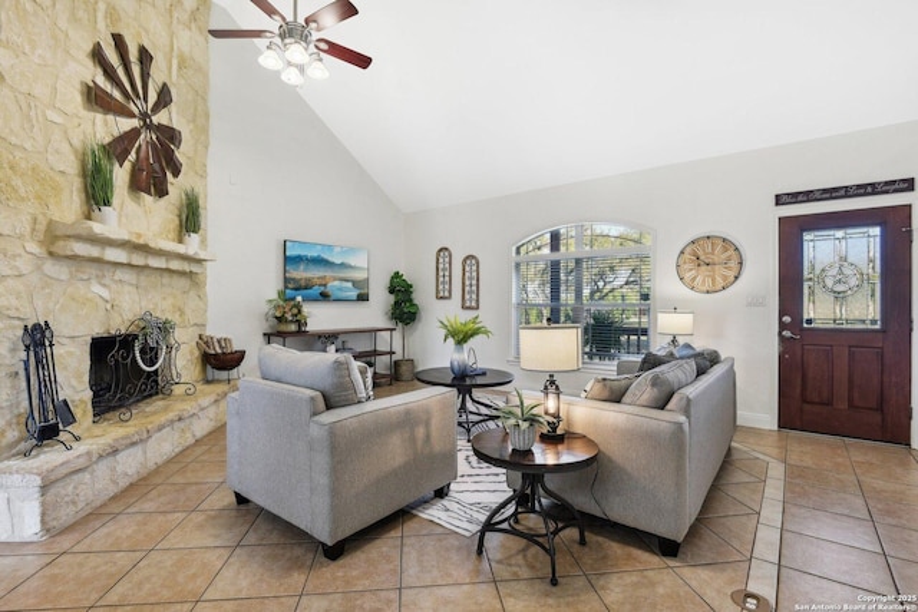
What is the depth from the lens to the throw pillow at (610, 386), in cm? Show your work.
Edge pixels: (581, 395), (640, 374)
True span across the line of sight: about 34.3 cm
Apparent span = sqrt((640 - 581)^2 + (395 - 374)^2) = 63 px
Focal length: about 440 px
Depth = focal length * true span / apparent span = 440 * 34.3 / 63 = 239.6 cm
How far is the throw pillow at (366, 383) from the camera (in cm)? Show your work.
Edge pixels: (360, 361), (371, 400)
True span across the line of sight: about 22.3 cm
Apparent span = sqrt((371 - 360)^2 + (400 - 361)^2) = 41 px
Depth = focal length * true span / apparent span = 440 * 22.3 / 41 = 239.3 cm
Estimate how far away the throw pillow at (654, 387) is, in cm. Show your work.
Edge pixels: (636, 406), (689, 358)
True span across the line of sight: about 36.5 cm
Apparent span = sqrt((689 - 636)^2 + (406 - 358)^2) = 72 px
Depth = focal length * true span / apparent span = 440 * 36.5 / 72 = 223.1 cm
